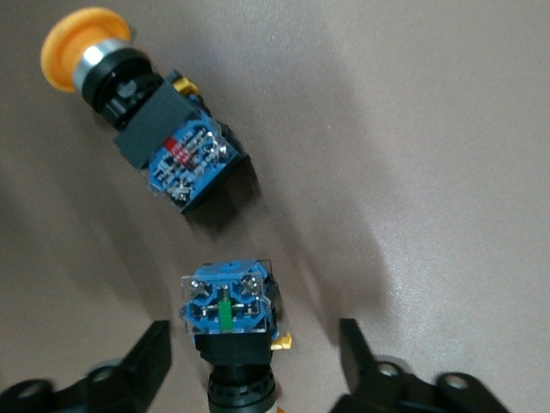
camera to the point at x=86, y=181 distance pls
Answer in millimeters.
about 158 millimeters
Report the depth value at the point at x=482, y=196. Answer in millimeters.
about 142 millimeters
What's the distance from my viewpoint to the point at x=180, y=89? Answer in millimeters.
about 125 millimeters
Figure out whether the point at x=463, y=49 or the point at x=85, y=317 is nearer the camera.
the point at x=463, y=49
